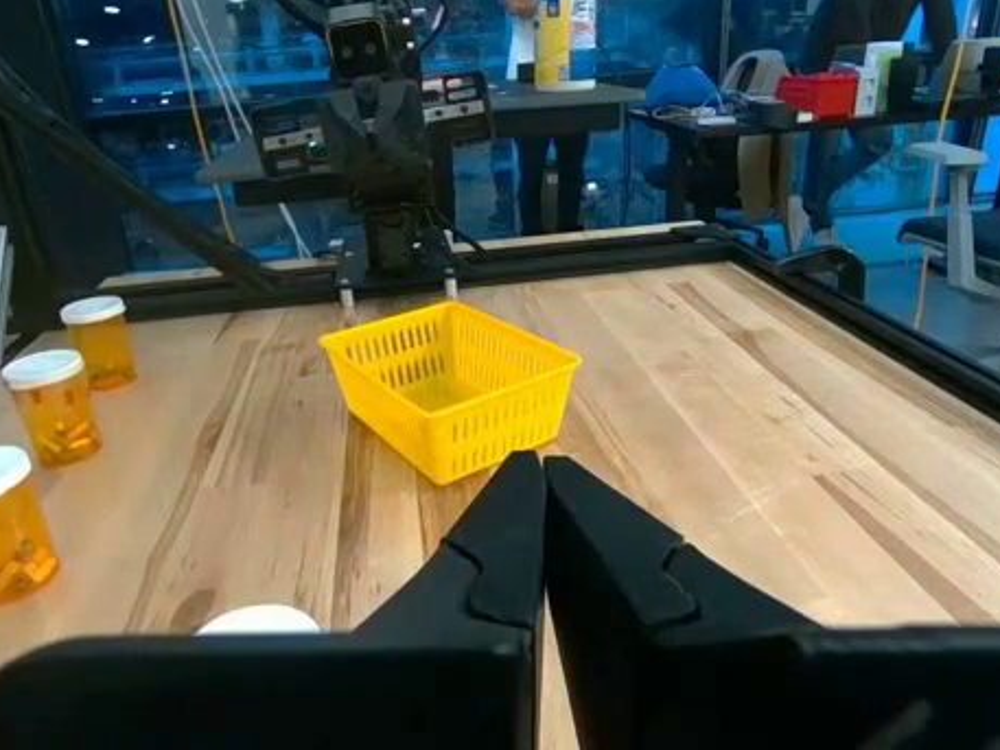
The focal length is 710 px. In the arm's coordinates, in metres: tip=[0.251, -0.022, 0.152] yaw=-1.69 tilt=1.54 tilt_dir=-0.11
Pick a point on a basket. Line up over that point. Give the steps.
Basket: pixel (451, 379)
Going straight down, the gripper lands: below the picture
Gap right in the picture ≈ -0.052 m
Gap up in the picture ≈ 0.397 m
Picture right, in the arm's axes = (cos(yaw), sin(yaw)) = (cos(-1.69), sin(-1.69)) = (-0.119, -0.993)
Picture up, in the arm's axes = (-sin(yaw), cos(yaw)) = (0.993, -0.119)
Move = gap right × picture right + gap up × picture up = -0.052 × (-0.119, -0.993) + 0.397 × (0.993, -0.119) = (0.400, 0.004) m
New position = tip + move = (0.251, -0.022) + (0.400, 0.004) = (0.651, -0.018) m
Length of the move = √(0.400² + 0.004²) = 0.400 m
Lined up already (within 0.02 m)? 0.400 ≥ 0.02, so no
